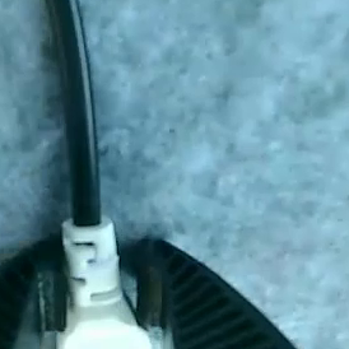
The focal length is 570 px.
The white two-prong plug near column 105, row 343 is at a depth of 111 mm.
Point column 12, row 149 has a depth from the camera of 106 mm.
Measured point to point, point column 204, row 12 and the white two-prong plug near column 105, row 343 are 64 mm apart.
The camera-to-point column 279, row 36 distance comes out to 106 mm.
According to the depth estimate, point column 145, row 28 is 100 mm from the camera.
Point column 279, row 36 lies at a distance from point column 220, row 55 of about 11 mm.
